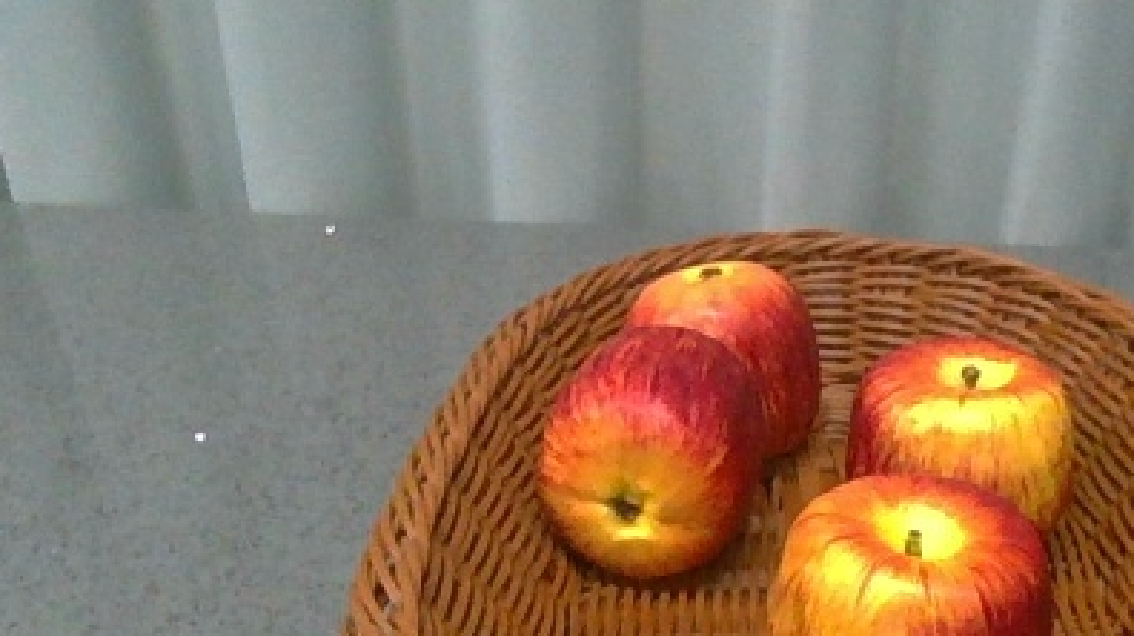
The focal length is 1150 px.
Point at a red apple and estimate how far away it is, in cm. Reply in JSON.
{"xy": [737, 302], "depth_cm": 37.7}
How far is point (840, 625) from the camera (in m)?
0.250
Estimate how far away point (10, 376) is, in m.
0.494
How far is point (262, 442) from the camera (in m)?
0.447
